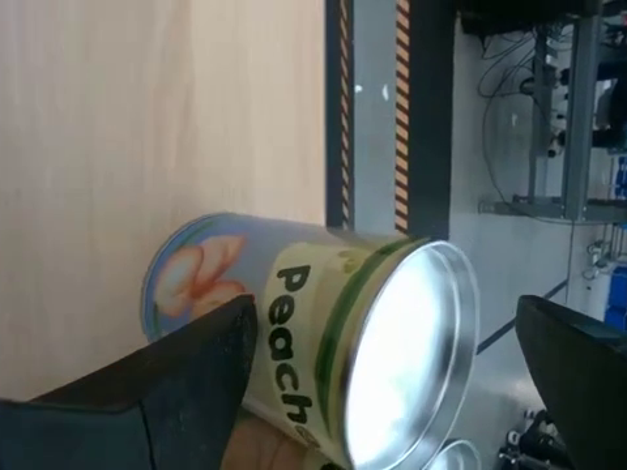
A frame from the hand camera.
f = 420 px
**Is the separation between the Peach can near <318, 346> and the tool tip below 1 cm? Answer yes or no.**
No.

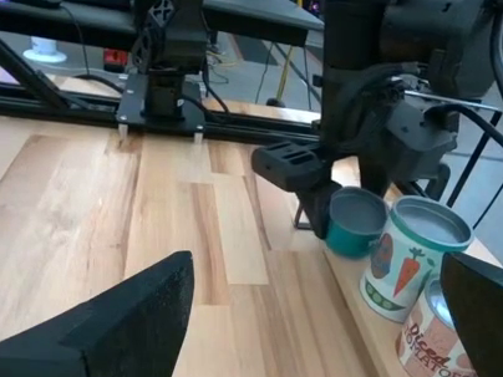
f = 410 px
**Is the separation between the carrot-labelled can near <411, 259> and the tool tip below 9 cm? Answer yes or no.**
No.

